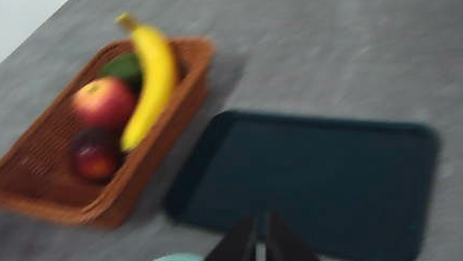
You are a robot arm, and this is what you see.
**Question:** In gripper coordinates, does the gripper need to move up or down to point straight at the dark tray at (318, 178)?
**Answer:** down

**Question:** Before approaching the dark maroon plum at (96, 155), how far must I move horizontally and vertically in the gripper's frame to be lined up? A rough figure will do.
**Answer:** left by 7 in and down by 6 in

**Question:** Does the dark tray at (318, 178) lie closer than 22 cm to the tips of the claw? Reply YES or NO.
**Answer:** NO

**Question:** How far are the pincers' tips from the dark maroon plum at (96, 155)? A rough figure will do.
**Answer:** 18 in

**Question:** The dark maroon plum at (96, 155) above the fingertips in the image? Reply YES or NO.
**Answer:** YES

